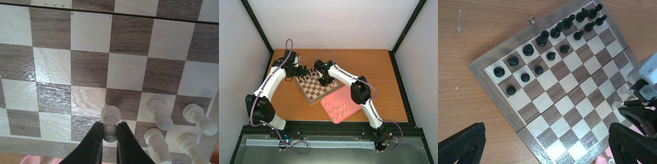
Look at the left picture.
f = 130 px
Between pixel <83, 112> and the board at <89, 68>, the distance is 4.2 cm.
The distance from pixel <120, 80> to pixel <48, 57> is 6.2 cm.
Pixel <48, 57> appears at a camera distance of 10.9 cm.
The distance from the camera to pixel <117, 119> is 10.1 cm.
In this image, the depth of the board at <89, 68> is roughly 11.0 cm.
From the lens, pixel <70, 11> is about 9.8 cm away.
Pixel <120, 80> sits 11.3 cm from the camera.
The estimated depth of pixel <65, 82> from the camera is 11.5 cm.
